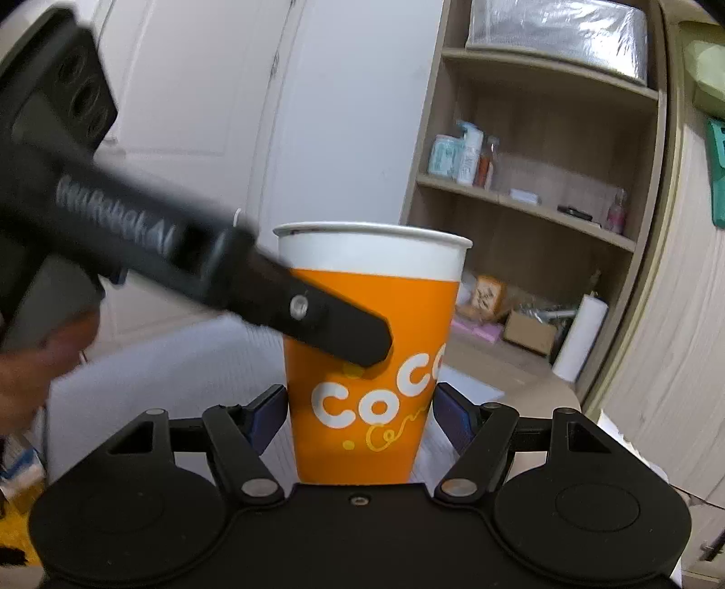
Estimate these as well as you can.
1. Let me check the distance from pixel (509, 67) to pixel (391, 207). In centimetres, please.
64.8
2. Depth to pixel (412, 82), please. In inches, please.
36.9
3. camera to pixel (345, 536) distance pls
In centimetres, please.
4.6
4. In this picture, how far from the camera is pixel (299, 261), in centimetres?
10.1
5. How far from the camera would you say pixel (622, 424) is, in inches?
17.5
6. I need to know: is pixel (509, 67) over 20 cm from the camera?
yep
